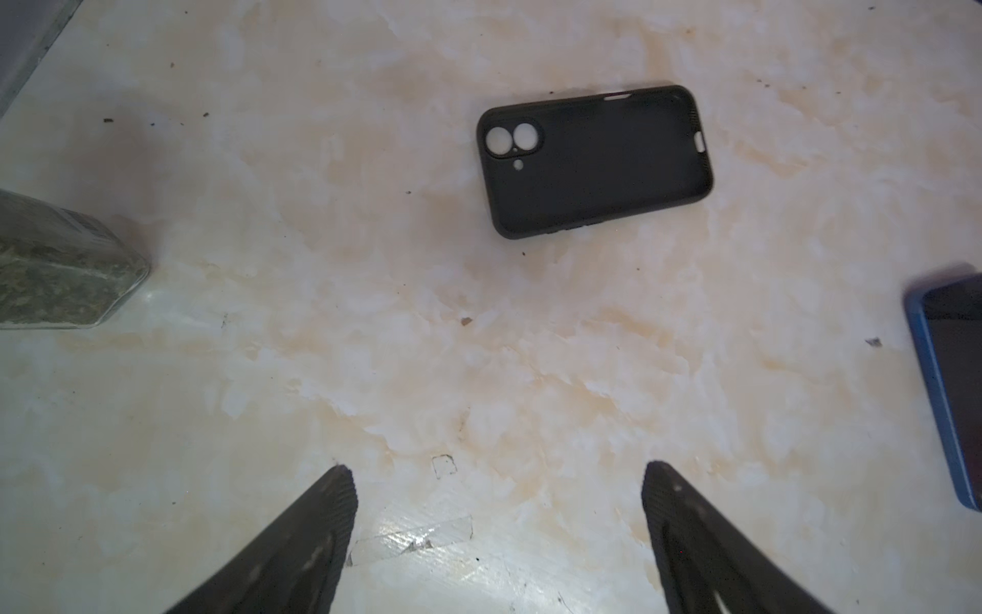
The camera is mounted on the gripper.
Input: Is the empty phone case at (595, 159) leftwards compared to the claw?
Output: No
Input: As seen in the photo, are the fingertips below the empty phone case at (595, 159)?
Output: Yes
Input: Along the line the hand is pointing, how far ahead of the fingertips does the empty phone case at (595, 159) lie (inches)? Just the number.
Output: 6.8
